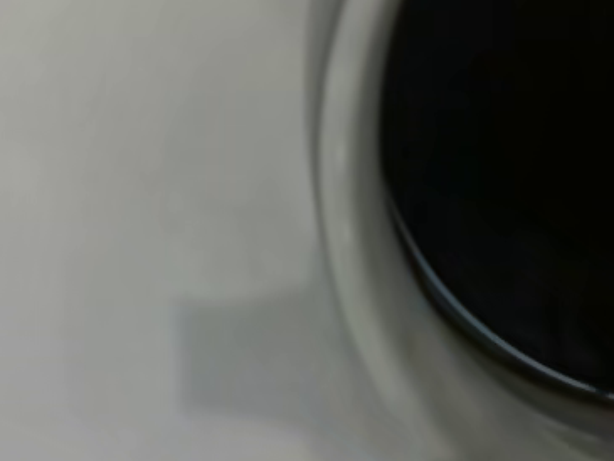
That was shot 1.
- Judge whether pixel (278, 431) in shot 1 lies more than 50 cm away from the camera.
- no
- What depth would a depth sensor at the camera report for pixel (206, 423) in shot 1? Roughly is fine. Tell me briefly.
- 19 cm.
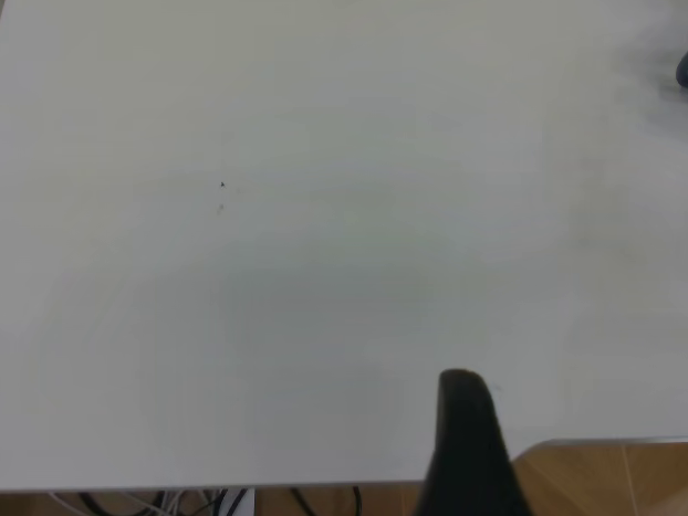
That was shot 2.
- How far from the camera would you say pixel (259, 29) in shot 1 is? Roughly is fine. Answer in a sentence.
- Pixel (259, 29) in shot 1 sits about 17 cm away.
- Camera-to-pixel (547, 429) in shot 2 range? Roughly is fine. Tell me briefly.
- Depth: 47 cm.
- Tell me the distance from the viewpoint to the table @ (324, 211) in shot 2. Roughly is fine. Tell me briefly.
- Estimated at 55 cm.
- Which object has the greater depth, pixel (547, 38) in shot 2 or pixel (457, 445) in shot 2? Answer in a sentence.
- Pixel (547, 38) in shot 2 is deeper.
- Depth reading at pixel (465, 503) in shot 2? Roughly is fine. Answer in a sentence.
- The depth is 8 cm.
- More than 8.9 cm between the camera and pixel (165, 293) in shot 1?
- yes
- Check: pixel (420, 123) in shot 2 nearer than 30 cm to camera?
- no
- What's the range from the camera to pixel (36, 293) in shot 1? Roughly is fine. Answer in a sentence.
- I'd say 19 cm.
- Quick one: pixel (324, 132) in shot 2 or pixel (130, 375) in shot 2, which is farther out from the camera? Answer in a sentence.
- Pixel (324, 132) in shot 2 is the farther one.
